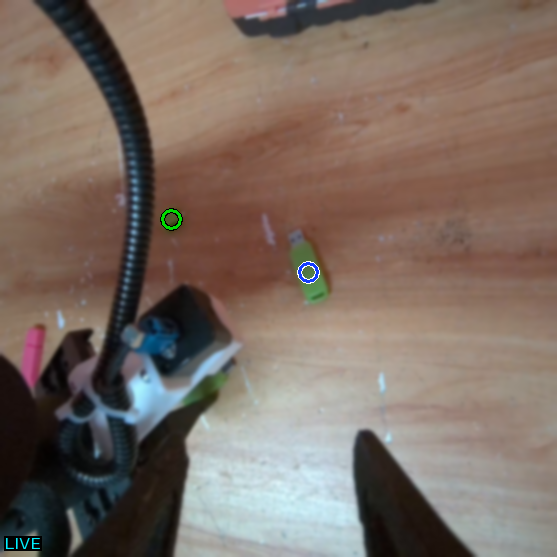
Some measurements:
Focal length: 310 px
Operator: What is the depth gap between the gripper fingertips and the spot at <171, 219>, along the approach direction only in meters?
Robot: 0.226 meters
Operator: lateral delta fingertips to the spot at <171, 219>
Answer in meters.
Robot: 0.099 meters to the left
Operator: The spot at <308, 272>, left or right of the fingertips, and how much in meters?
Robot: 0.026 meters to the right
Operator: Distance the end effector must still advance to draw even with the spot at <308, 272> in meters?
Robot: 0.152 meters
